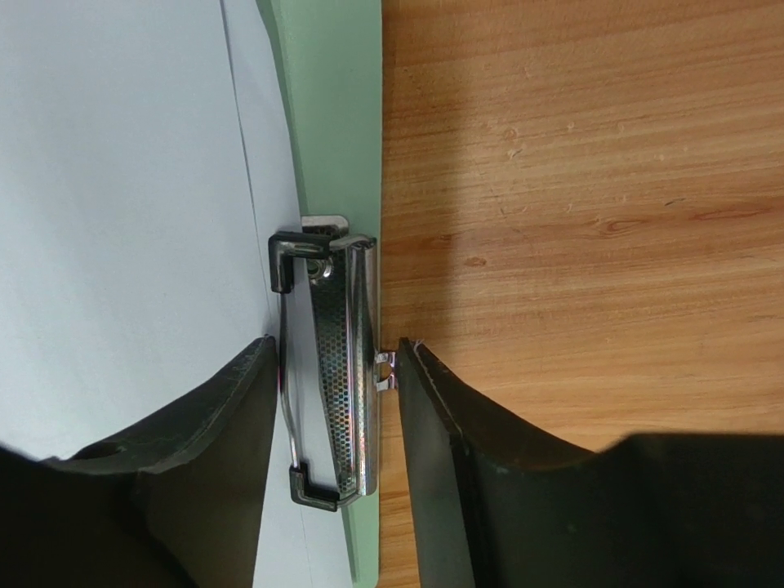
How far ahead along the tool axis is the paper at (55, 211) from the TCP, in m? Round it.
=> 0.02 m
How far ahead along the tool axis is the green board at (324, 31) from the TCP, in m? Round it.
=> 0.04 m
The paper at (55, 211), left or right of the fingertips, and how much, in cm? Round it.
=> 7 cm to the left
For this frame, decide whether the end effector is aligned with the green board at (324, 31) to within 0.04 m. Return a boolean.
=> false
